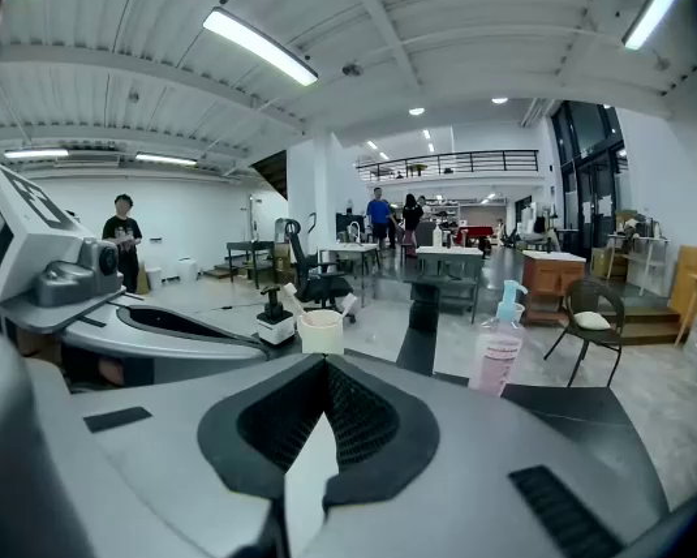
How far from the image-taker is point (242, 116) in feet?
7.11

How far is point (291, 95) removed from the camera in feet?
6.36

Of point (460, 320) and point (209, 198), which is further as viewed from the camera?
point (209, 198)

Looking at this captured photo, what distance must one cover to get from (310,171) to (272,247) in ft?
5.51

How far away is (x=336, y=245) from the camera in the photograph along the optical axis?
9.360 ft

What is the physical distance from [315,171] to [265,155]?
59.61 inches

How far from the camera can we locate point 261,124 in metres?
2.54

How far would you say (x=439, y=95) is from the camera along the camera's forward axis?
1.73 m

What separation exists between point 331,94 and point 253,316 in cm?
313.3

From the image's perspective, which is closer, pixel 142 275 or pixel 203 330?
pixel 203 330

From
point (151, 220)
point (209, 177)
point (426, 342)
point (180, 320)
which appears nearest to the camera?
point (180, 320)

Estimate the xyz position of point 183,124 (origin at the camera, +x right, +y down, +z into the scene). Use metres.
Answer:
(-2.583, -2.412, 1.909)

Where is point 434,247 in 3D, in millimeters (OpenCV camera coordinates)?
(1064, -377, 2337)

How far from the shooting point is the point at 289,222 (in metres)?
1.87

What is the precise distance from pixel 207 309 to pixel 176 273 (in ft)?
8.93

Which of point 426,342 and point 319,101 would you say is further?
point 319,101

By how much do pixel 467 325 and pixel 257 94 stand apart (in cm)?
380.0

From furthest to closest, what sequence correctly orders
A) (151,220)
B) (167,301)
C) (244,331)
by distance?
(151,220) → (167,301) → (244,331)

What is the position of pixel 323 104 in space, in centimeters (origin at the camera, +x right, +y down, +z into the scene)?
(-30.5, -253.0, 222.8)

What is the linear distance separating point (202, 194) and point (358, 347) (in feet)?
17.38

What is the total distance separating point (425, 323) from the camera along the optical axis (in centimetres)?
27.9

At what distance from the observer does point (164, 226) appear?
3.41m

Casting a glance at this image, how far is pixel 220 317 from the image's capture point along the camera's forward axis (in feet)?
7.16
